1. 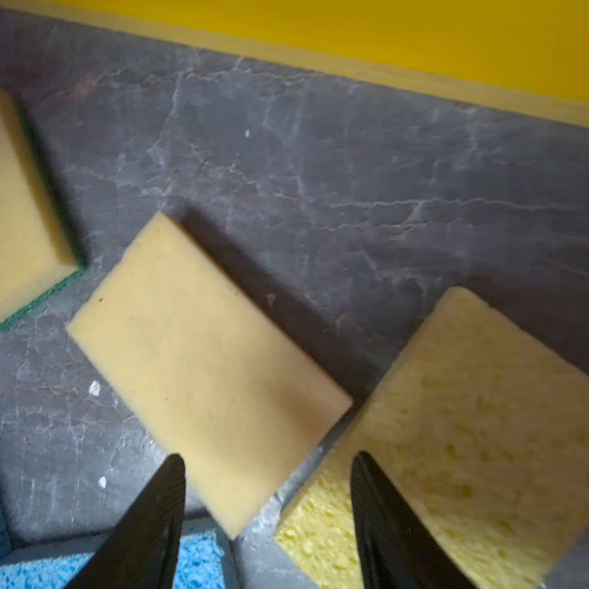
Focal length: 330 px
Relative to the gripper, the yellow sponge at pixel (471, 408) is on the right.
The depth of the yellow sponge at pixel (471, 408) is 0.122 m.
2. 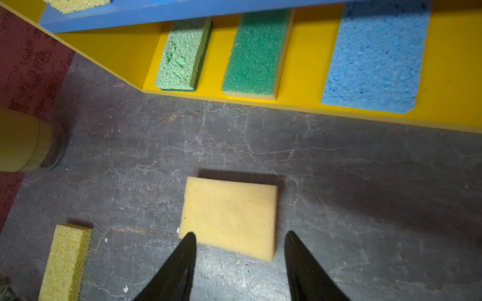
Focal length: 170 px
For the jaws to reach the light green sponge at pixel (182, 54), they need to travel 0.081 m to the left, 0.088 m up and 0.229 m forward.
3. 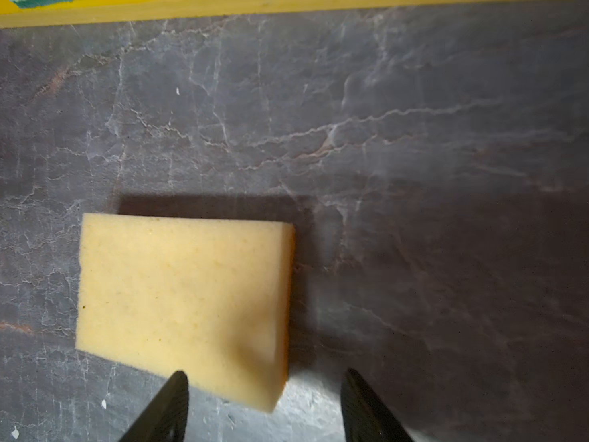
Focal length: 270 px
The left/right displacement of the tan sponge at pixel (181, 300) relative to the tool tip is 0.034 m to the left.
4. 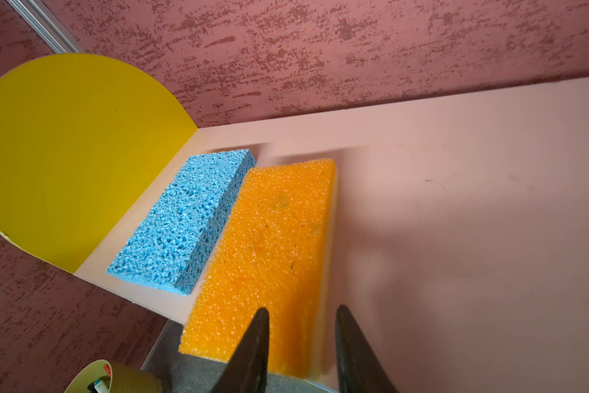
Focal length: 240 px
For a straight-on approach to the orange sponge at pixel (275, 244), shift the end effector 0.011 m to the left and 0.001 m up.
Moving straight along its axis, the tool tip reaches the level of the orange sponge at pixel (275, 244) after 0.042 m.
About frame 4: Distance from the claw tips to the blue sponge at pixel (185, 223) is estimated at 0.121 m.
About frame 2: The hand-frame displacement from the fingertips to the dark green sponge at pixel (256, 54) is 0.026 m to the right, 0.088 m up and 0.171 m forward.
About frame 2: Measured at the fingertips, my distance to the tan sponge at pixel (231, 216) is 0.099 m.
